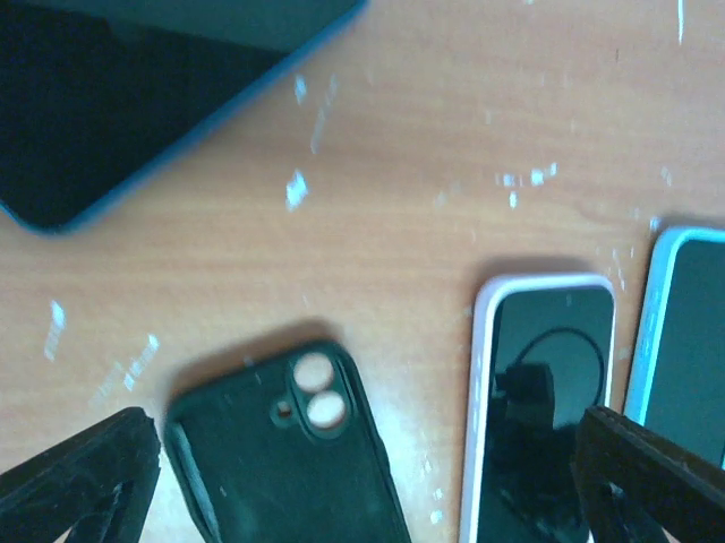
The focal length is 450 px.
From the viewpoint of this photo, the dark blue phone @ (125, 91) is 14 centimeters away.
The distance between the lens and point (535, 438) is 21 centimeters.
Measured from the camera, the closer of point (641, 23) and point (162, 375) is point (162, 375).
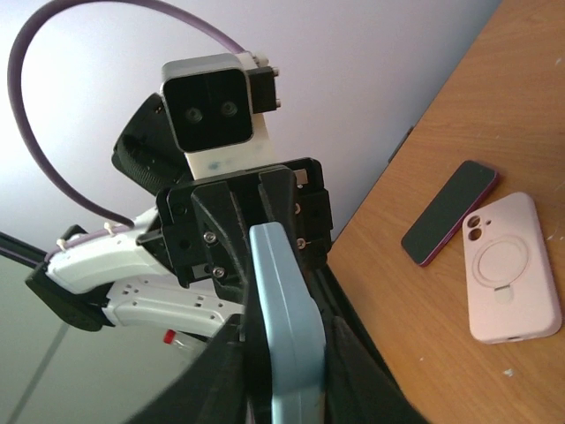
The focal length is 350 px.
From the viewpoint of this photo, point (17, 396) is 91 centimeters away.
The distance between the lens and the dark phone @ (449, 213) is 43 centimeters.
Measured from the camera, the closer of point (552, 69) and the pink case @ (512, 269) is the pink case @ (512, 269).
